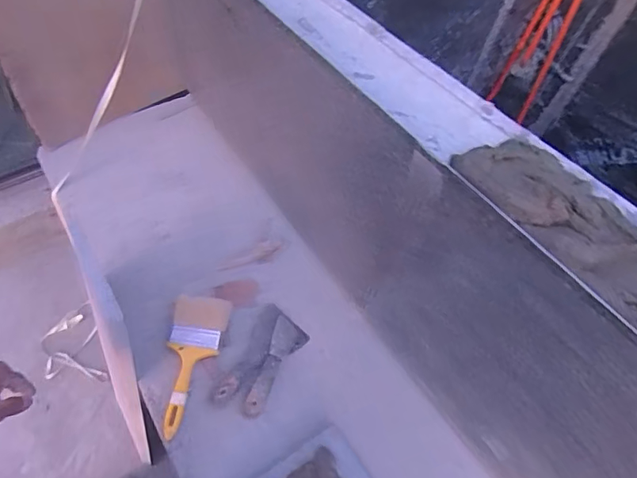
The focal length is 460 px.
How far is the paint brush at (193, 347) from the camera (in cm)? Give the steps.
Edge pixels: (206, 296), (167, 442)
True span across the view ≈ 25.7 cm
Apparent span = √((206 - 167)² + (442 - 296)²) = 151 px
Depth = focal length × true span / apparent span = 460 × 25.7 / 151 = 78.3 cm
